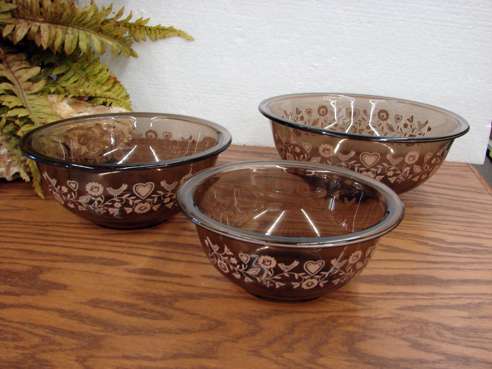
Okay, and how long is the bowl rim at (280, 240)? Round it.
about 0.19 m
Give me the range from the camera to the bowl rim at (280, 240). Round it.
about 0.43 m
